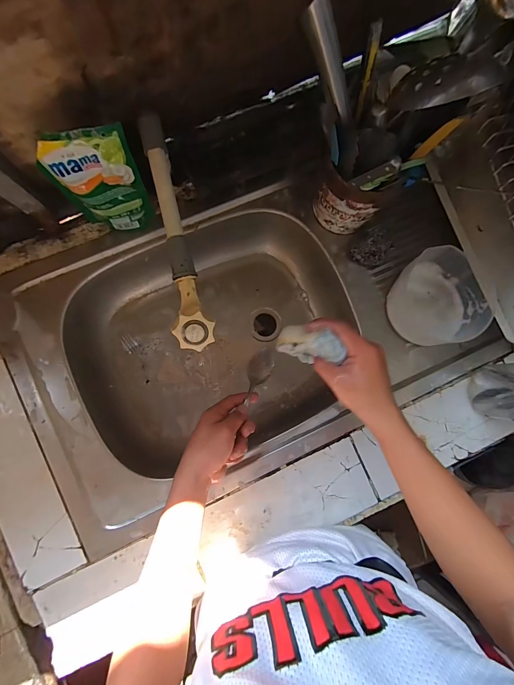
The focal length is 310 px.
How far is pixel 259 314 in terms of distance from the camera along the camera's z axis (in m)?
0.638

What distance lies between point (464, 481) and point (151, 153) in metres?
0.938

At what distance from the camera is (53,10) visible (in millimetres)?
295

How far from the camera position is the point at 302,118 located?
1.774 ft

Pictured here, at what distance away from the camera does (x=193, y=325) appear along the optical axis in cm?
34.5

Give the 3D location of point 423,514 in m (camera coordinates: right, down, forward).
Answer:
(0.185, 0.192, 0.334)

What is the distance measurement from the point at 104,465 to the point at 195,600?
248 millimetres

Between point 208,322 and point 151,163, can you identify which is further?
point 151,163

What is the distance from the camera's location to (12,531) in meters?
0.449

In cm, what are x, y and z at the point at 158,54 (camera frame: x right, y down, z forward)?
(-11.4, -33.1, 37.5)

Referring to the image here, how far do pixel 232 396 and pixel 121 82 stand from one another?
16.34 inches

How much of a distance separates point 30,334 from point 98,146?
29.9 centimetres

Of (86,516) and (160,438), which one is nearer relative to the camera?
(86,516)

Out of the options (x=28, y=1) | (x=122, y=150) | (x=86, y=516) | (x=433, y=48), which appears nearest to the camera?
(x=28, y=1)

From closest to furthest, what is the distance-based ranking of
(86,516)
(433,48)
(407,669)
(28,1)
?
(407,669)
(28,1)
(86,516)
(433,48)

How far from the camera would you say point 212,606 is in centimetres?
45.5

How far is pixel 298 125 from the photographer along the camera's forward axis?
0.542m

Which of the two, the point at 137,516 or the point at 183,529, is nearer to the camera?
the point at 183,529

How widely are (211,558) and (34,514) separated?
10.82 inches

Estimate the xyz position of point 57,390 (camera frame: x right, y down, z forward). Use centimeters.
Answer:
(-31.3, 7.7, 48.2)

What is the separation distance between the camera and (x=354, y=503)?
486 mm

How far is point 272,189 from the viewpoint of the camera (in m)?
0.544

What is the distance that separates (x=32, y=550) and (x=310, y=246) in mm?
655
